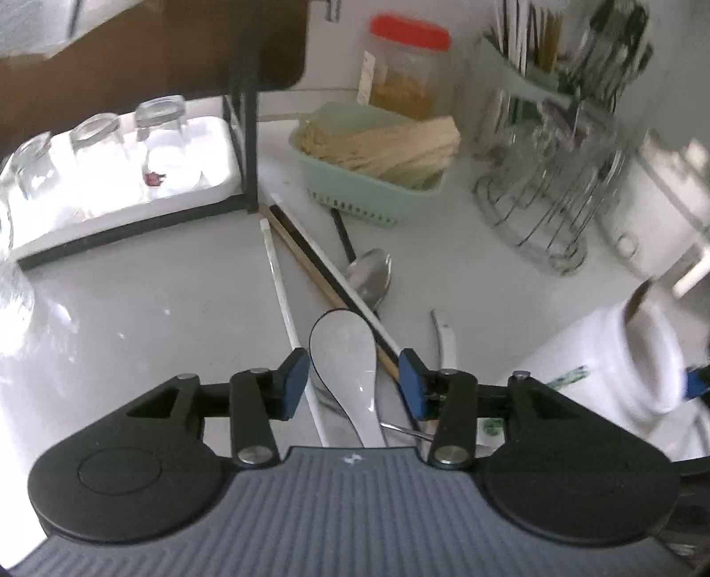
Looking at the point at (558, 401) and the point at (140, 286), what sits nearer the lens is the point at (558, 401).
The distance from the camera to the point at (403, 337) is twenty-four centimetres.
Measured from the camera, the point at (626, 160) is thirty-six centimetres away.
